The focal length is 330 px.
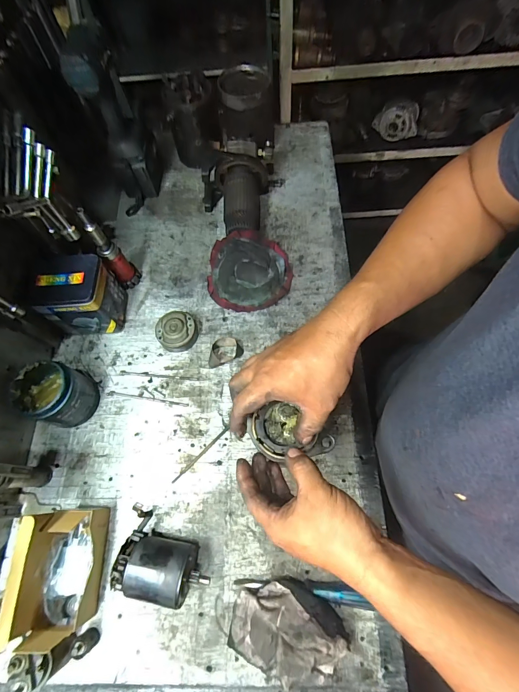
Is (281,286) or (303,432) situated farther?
(281,286)

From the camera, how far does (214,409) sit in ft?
1.878

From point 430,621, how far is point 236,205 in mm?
663

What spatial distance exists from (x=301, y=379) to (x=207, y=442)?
301mm

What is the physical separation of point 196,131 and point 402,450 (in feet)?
2.413

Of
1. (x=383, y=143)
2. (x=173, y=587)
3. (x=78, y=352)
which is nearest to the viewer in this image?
(x=173, y=587)

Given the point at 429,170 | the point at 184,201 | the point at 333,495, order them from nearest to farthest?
the point at 333,495 → the point at 184,201 → the point at 429,170

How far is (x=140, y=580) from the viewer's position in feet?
1.379

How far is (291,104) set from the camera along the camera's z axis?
52.25 inches

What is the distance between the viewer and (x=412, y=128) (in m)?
1.514

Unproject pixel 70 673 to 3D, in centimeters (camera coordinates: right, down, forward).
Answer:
(-25.8, 44.7, 44.8)

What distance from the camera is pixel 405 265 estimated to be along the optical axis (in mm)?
326

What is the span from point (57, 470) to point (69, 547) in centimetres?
13.6

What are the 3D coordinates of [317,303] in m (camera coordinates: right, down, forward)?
(0.114, -0.085, 0.648)

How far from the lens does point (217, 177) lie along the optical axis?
2.267ft

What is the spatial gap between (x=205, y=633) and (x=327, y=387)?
40.8 cm

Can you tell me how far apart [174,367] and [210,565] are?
32.1 centimetres

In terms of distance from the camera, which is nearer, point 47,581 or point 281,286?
point 47,581

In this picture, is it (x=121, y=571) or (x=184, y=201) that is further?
(x=184, y=201)

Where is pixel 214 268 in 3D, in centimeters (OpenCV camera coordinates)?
(-9.2, -15.6, 66.2)

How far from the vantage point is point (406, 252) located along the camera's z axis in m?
0.329

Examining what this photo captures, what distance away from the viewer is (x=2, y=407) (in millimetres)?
504

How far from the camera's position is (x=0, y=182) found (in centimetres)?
48.4
